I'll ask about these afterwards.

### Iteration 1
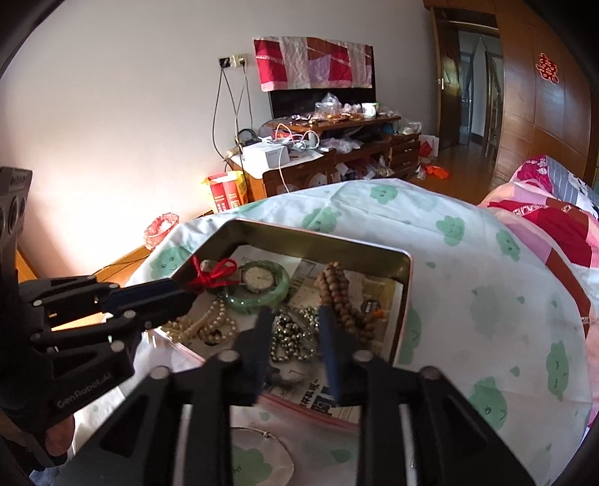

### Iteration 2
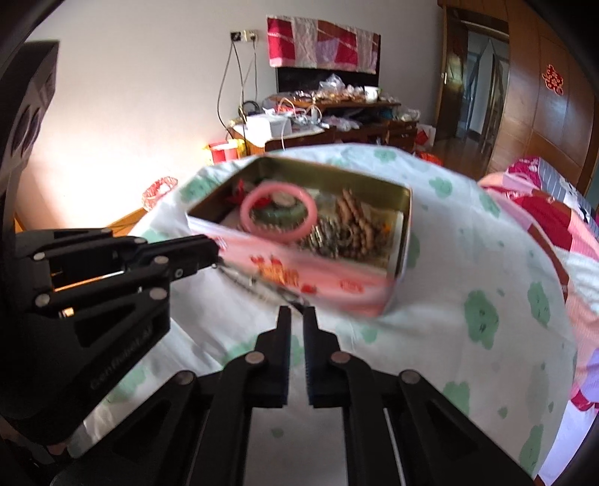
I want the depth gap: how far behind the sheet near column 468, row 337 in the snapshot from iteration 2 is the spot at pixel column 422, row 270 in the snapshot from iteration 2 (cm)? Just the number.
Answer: 5.6

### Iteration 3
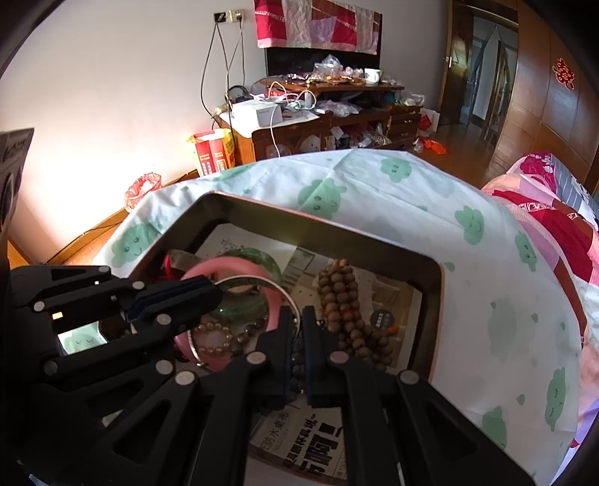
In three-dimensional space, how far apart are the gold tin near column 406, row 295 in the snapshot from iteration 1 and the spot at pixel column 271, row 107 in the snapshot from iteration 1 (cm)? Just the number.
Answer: 135.0
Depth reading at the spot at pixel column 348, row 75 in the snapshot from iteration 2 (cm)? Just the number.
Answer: 122.8
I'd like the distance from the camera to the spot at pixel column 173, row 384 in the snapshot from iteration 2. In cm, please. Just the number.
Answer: 6.1
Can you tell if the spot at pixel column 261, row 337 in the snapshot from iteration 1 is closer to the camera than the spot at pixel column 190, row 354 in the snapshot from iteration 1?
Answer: Yep.
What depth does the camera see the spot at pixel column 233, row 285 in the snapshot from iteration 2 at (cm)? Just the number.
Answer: 20.0
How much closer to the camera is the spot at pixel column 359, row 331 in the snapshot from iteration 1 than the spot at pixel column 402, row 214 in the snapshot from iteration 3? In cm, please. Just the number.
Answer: 5.9
